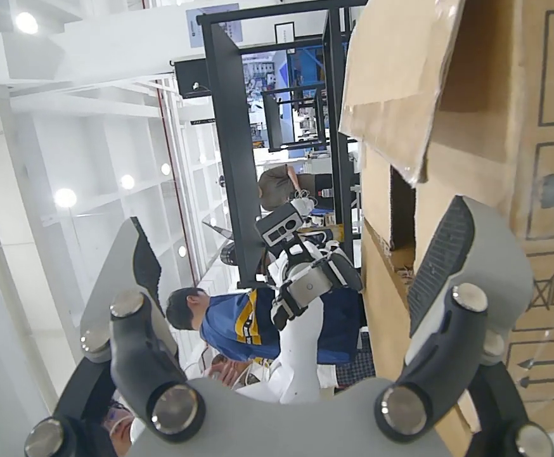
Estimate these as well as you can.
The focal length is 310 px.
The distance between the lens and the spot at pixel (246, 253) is 92.9 centimetres.
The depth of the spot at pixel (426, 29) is 9.9 centimetres.
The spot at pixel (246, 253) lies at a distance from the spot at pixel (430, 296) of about 86.0 centimetres.
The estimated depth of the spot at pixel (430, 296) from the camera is 8.1 centimetres.
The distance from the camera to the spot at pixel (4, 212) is 269.7 centimetres.
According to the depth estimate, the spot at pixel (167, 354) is 8.0 centimetres from the camera.
